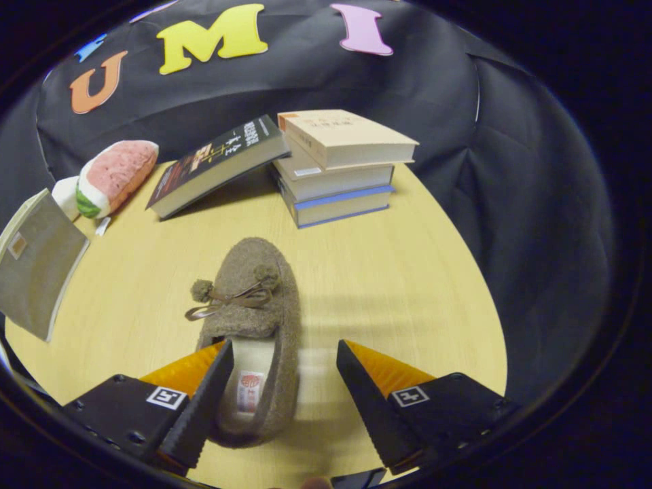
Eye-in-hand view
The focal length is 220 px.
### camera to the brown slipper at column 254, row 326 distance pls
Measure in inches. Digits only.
5.8

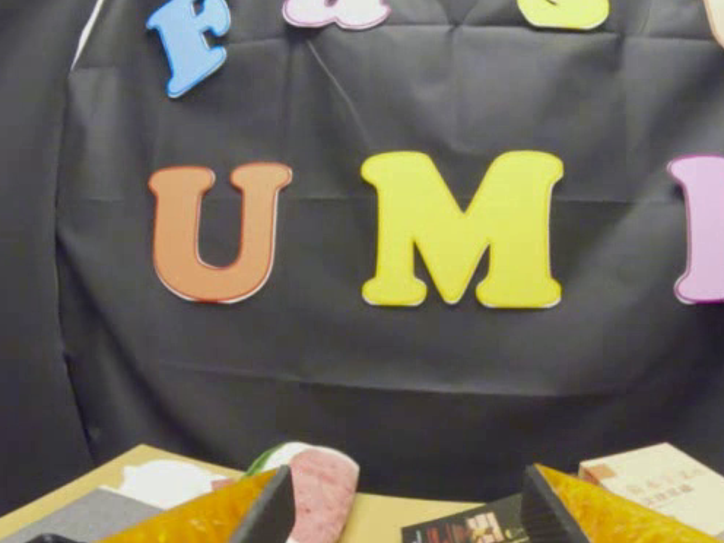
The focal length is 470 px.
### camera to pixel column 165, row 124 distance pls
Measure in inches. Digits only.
37.9

